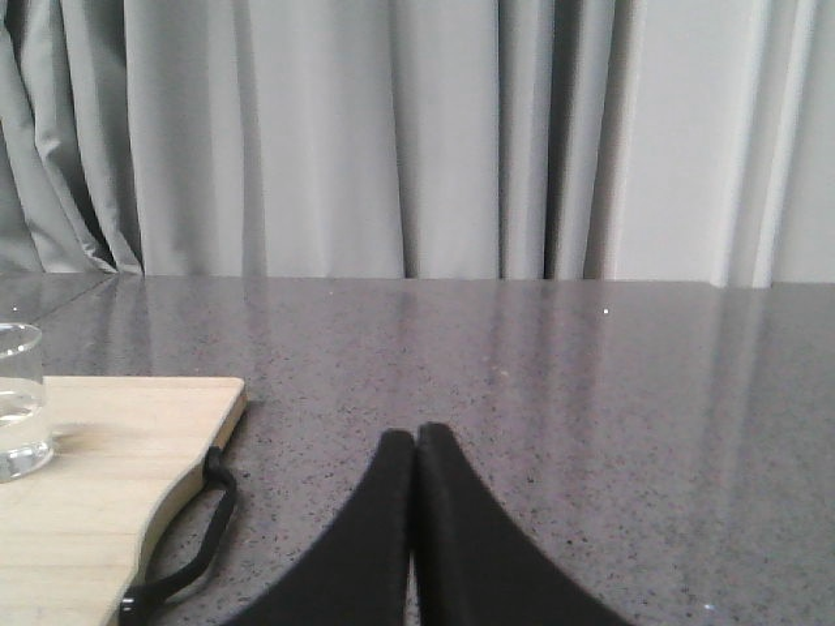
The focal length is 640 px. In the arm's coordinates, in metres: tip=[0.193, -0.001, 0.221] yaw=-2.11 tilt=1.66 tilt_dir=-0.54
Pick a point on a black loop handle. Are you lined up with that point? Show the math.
Black loop handle: at (144, 599)
Where the gripper would land if lowered vertically: below the picture
Offset right in the picture ≈ -0.097 m
Offset up in the picture ≈ 0.090 m
Picture right, in the arm's axes = (cos(yaw), sin(yaw)) = (cos(-2.11), sin(-2.11)) = (-0.513, -0.858)
Picture up, in the arm's axes = (-sin(yaw), cos(yaw)) = (0.858, -0.513)
Move = offset right * picture right + offset up * picture up = -0.097 * (-0.513, -0.858) + 0.090 * (0.858, -0.513) = (0.127, 0.037) m
New position = tip + move = (0.193, -0.001) + (0.127, 0.037) = (0.320, 0.036) m
Distance to move = sqrt(0.127^2 + 0.037^2) = 0.132 m
Lined up (within 0.02 m)? 0.132 >= 0.02, so no
